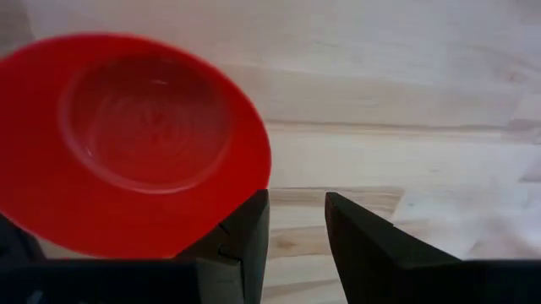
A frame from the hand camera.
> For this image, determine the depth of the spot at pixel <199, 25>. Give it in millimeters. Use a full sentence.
Judging by eye, the spot at pixel <199, 25> is 141 mm from the camera.
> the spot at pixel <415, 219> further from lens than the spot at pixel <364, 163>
Yes.
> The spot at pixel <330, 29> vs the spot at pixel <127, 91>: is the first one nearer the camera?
No.
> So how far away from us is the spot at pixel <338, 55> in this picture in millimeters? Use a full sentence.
The spot at pixel <338, 55> appears at a camera distance of 172 mm.
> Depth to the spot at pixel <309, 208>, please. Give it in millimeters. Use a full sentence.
The depth of the spot at pixel <309, 208> is 243 mm.
